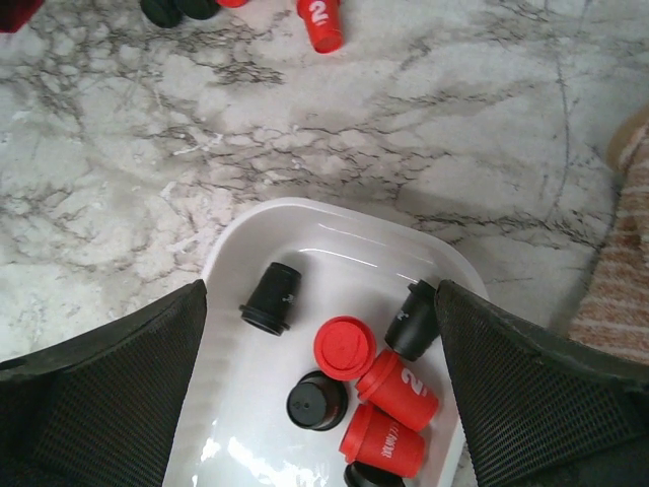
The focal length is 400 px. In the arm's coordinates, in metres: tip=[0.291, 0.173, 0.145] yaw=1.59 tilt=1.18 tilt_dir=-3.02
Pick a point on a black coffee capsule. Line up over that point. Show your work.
Black coffee capsule: pixel (316, 403)
Going straight down, the gripper lands at: (353, 318)
Gap right in the picture ≈ -0.023 m
Gap up in the picture ≈ -0.047 m
Picture right, in the arm's axes = (cos(yaw), sin(yaw)) = (cos(1.59), sin(1.59)) = (-0.019, 1.000)
Picture up, in the arm's axes = (-sin(yaw), cos(yaw)) = (-1.000, -0.019)
Move = gap right × picture right + gap up × picture up = -0.023 × (-0.019, 1.000) + (-0.047) × (-1.000, -0.019) = (0.047, -0.022) m
Goal = tip + move = (0.291, 0.173) + (0.047, -0.022) = (0.338, 0.151) m
Distance to move = √(0.047² + (-0.022)²) = 0.052 m
Lined up already (within 0.02 m)? 0.052 ≥ 0.02, so no
